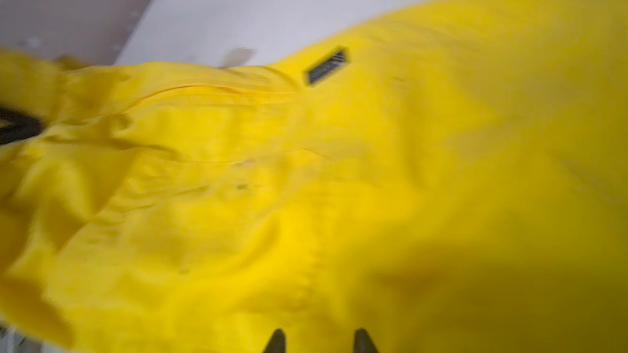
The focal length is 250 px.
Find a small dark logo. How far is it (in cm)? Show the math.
Location: (336, 60)
Edges: (306, 80), (346, 53)
Span in the image = sqrt((346 - 306)^2 + (80 - 53)^2) = 48 px
True span ≈ 3.8 cm
Depth = focal length * true span / span in the image = 250 * 3.8 / 48 = 19.8 cm
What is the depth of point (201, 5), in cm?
38.3
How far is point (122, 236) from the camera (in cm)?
16.1
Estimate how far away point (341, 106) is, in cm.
17.9
